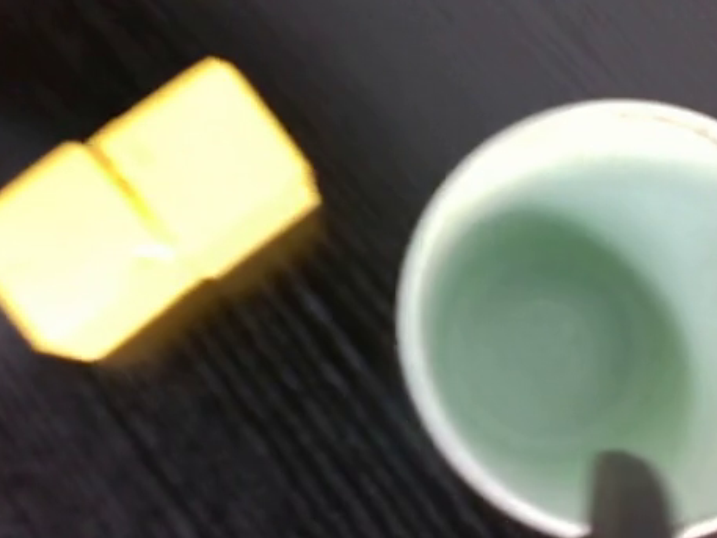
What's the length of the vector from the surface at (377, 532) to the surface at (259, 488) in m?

About 0.034 meters

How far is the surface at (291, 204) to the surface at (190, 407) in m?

About 0.063 meters

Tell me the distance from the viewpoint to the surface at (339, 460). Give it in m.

About 0.262 meters

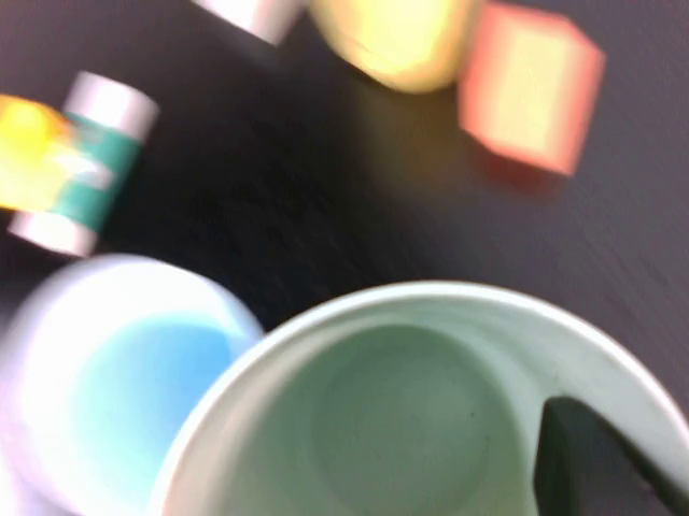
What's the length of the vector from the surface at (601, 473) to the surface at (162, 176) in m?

About 0.281 meters

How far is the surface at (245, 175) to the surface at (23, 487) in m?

About 0.177 meters

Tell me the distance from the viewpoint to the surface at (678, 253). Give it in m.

About 0.287 meters

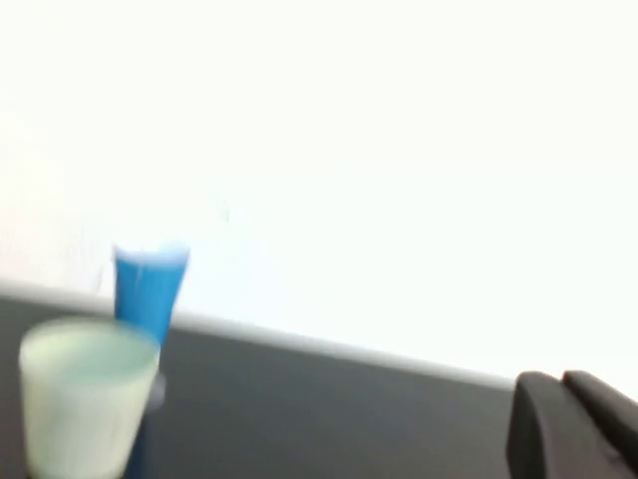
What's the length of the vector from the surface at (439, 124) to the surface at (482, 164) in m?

About 0.057 meters

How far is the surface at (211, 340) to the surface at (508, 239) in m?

About 0.307 meters

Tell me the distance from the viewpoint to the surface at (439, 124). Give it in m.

About 0.562 meters

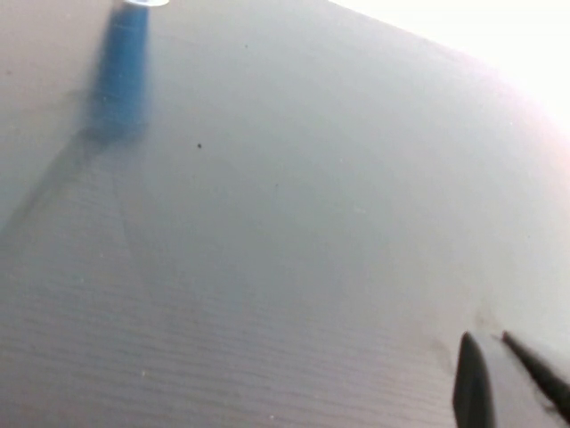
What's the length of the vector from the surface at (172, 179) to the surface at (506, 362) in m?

About 0.201 meters

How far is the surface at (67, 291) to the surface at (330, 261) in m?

About 0.124 meters

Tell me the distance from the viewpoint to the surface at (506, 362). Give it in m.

About 0.097 meters

